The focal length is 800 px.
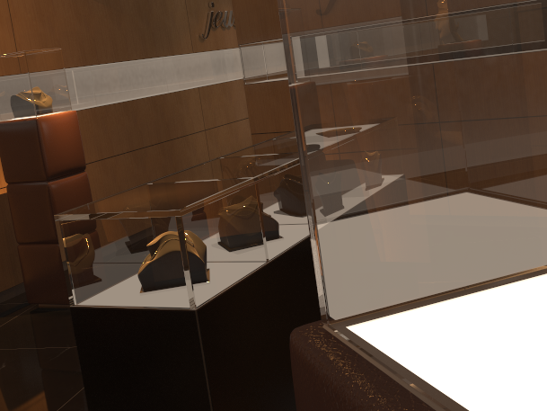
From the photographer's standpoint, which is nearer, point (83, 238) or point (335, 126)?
point (335, 126)

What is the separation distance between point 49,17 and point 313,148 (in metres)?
7.11

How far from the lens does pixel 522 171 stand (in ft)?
1.21

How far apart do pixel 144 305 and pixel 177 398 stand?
376 mm

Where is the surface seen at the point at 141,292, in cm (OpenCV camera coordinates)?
(-50, 33, 304)

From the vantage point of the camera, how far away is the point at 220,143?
32.0 ft

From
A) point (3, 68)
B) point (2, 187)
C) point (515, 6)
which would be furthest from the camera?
point (2, 187)

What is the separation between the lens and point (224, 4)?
392 inches

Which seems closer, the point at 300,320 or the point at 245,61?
the point at 300,320

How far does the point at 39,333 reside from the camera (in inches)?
227

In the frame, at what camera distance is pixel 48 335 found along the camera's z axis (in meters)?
5.67

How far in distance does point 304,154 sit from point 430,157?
205mm

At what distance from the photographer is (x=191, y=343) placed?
9.77ft

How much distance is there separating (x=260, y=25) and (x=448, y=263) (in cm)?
758

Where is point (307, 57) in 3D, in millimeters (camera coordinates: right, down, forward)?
(26, -111, 593)

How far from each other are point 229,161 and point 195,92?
5.45m

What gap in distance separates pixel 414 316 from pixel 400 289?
0.02 metres

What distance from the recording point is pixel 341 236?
23.6 inches

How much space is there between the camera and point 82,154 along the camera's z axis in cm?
636

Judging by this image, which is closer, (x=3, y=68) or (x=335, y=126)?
(x=335, y=126)

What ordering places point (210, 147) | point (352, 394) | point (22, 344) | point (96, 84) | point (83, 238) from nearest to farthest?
point (352, 394)
point (83, 238)
point (22, 344)
point (96, 84)
point (210, 147)

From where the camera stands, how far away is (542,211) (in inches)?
14.2

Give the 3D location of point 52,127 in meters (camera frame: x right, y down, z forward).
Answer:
(-1.69, -0.60, 6.07)
